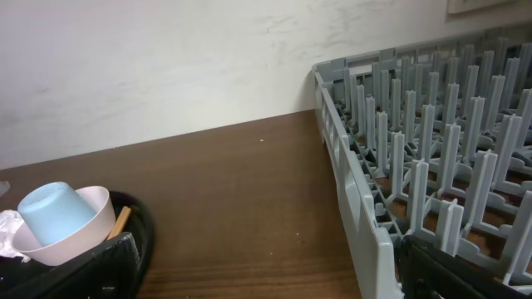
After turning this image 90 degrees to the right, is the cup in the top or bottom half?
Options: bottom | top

top

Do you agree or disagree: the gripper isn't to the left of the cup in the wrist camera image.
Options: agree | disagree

agree

